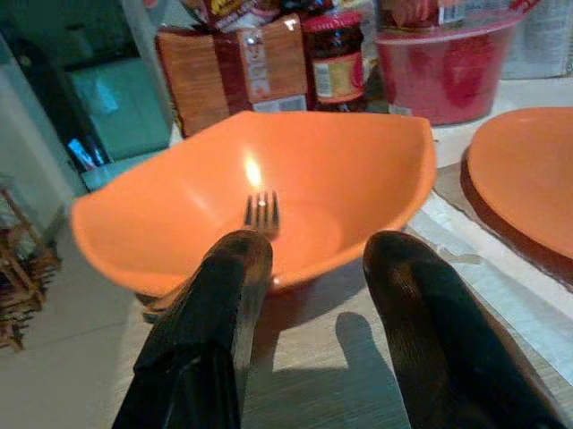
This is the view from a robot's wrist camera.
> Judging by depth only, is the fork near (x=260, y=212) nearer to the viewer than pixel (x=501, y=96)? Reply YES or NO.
YES
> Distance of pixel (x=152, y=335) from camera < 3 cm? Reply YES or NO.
NO
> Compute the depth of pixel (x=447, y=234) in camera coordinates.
Looks like 21.4 cm.
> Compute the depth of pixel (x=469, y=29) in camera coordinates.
Roughly 31.3 cm from the viewpoint.
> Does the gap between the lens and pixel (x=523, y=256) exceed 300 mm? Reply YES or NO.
NO
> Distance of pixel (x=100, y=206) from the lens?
Roughly 20.6 cm from the viewpoint.
